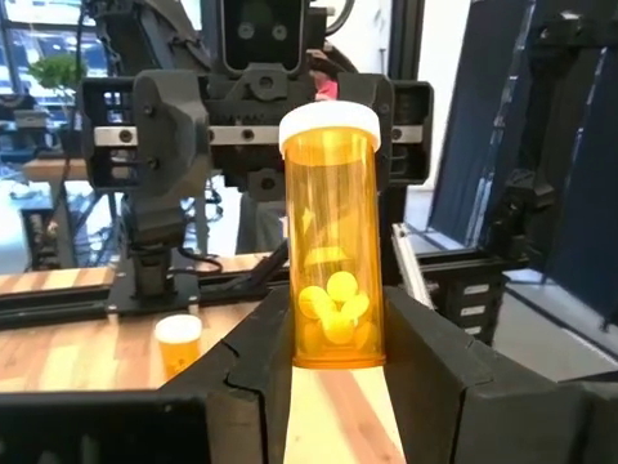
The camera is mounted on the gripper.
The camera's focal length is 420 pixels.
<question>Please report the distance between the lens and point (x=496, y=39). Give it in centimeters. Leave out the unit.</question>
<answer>283</answer>
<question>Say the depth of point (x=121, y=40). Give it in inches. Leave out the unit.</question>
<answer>18</answer>
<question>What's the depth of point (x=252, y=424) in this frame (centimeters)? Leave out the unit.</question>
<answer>5</answer>
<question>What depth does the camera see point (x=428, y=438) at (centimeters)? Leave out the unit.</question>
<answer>7</answer>
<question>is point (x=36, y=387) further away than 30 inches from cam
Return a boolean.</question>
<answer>False</answer>
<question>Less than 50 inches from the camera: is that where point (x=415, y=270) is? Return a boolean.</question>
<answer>True</answer>
